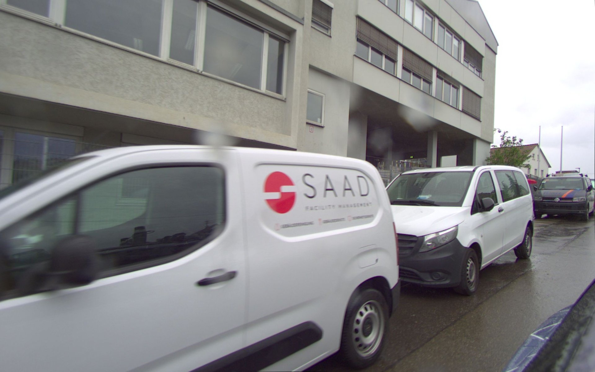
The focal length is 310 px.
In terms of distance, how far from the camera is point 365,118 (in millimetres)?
20803

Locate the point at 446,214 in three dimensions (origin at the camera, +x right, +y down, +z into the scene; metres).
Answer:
(2.17, 0.43, 4.37)

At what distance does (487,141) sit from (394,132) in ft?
27.6

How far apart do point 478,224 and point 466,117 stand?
22.5m

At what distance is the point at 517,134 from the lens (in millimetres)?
24954

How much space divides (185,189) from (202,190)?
0.09 m

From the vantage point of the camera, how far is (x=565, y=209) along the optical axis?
1319cm

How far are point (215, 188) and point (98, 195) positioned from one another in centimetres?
64

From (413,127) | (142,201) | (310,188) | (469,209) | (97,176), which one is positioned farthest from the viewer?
(413,127)

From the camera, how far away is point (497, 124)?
2770 centimetres

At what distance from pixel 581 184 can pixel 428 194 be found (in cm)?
1456

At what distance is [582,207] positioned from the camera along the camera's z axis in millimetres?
12994

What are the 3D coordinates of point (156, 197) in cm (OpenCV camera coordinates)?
(-70, 7, 158)

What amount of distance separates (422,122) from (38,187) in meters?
24.2

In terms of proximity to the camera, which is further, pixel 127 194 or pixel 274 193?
pixel 274 193

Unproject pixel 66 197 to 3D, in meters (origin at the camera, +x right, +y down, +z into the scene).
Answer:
(-0.99, 0.06, 1.34)

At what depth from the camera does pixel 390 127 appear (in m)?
24.5

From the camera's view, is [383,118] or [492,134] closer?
[383,118]

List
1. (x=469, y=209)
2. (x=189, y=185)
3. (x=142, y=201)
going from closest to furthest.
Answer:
(x=142, y=201) < (x=189, y=185) < (x=469, y=209)

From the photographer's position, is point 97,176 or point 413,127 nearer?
point 97,176

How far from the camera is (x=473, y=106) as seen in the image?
80.4 ft

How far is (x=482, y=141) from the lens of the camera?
26261 mm

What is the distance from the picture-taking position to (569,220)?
1265 centimetres
